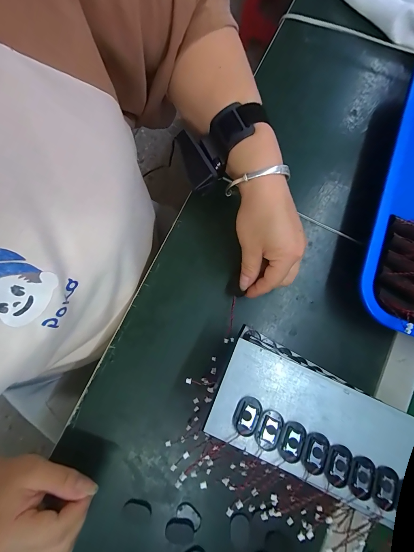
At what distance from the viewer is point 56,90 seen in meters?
0.149

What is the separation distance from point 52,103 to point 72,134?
19 mm

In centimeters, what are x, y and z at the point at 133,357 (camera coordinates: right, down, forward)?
(-8.4, 9.3, 29.6)

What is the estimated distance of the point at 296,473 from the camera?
19.9cm

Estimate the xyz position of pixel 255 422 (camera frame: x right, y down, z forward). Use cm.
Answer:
(3.9, 11.8, 21.0)

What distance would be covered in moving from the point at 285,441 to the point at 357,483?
6.3 cm

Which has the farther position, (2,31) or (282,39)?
(282,39)

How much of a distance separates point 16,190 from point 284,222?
0.651ft

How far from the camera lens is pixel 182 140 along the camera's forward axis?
27.6 centimetres

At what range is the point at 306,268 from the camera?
1.030ft

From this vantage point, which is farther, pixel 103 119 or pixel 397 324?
pixel 397 324

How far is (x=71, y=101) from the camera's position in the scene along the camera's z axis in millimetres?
158

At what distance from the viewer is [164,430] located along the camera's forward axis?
283 mm

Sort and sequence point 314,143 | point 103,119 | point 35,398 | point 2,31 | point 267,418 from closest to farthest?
point 2,31
point 103,119
point 267,418
point 314,143
point 35,398

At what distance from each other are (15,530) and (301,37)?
0.632 m

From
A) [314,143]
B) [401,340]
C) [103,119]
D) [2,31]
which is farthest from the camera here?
[314,143]

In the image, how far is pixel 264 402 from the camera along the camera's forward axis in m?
0.214

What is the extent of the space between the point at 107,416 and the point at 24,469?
0.251ft

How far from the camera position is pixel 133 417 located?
0.285 m

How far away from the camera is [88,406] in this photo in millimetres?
281

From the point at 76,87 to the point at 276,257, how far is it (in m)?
0.195

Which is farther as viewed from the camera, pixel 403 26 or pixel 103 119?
pixel 403 26

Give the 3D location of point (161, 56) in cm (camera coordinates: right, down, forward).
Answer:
(-4.2, -20.2, 24.0)
